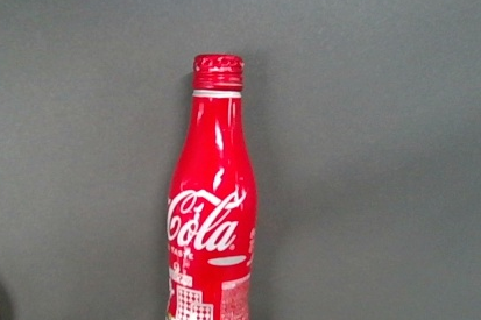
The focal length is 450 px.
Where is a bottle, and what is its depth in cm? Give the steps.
Location: (212, 200)
Endpoints: (168, 213), (255, 219)
Apparent size = √((255 − 168)² + (219 − 213)²) = 87 px
Physical size ≈ 4.9 cm
Depth = focal length × physical size ÷ apparent size = 450 × 4.9 ÷ 87 = 25.3 cm
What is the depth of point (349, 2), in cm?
26.5
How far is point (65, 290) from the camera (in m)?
0.306
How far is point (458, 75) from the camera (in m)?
0.275
